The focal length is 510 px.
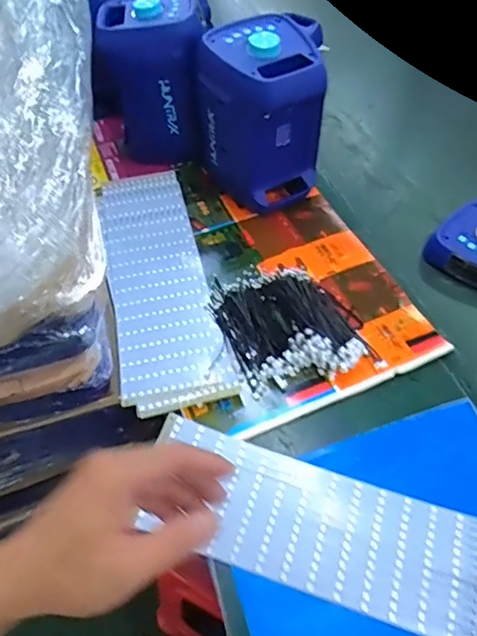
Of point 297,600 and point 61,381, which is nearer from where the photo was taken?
point 297,600

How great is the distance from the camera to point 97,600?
0.265 metres

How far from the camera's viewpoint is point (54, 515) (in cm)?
27.4

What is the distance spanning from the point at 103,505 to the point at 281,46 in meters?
0.644

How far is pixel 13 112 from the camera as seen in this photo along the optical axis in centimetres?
47.6

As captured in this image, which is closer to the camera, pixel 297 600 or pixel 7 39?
pixel 297 600

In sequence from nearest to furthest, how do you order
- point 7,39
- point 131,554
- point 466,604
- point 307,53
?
point 131,554, point 466,604, point 7,39, point 307,53

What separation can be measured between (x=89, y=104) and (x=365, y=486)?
1.726ft

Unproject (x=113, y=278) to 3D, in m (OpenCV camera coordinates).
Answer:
(-0.188, -0.059, 0.771)

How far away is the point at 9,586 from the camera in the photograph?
0.860 ft

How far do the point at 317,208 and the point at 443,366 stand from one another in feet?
1.120

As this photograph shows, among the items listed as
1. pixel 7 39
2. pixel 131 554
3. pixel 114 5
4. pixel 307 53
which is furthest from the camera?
pixel 114 5

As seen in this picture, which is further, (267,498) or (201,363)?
(201,363)

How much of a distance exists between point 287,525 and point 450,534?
17.4 centimetres

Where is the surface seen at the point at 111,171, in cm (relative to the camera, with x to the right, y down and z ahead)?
(-22.9, -26.5, 92.7)

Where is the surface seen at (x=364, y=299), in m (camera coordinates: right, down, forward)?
(0.184, -0.026, 0.744)

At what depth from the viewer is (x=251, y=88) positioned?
0.680 m

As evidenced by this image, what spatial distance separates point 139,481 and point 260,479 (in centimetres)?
33.4

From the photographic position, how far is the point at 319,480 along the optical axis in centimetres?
59.2

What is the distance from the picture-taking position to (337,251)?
2.604ft

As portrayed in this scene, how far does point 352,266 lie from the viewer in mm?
776

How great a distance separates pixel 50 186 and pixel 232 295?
33.0 cm

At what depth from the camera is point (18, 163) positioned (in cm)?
45.6
